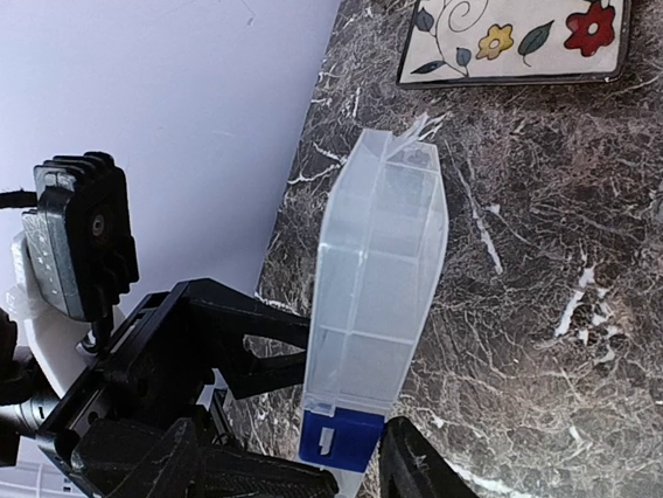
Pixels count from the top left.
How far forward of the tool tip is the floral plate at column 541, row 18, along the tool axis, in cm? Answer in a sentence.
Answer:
The approach depth from the fingertips to the floral plate at column 541, row 18 is about 17.9 cm.
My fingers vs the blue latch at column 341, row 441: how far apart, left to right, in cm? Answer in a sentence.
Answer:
The left/right gap between the gripper fingers and the blue latch at column 341, row 441 measures 1.2 cm right.
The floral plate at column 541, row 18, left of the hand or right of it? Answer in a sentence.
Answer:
The floral plate at column 541, row 18 is positioned to the gripper's right.
